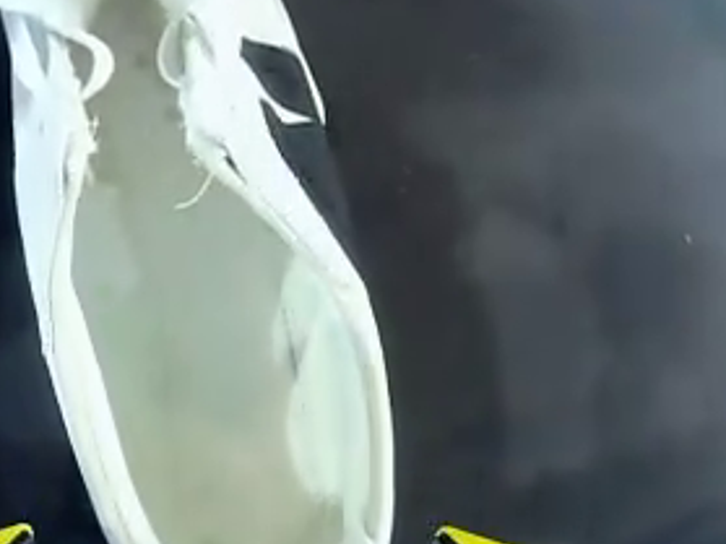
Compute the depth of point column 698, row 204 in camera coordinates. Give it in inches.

10.7

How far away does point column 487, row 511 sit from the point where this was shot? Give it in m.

0.218

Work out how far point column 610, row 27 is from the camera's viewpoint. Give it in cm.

27.7

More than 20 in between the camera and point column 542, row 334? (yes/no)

No

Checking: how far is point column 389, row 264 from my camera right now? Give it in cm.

22.2

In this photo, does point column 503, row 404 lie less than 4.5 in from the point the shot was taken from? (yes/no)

No

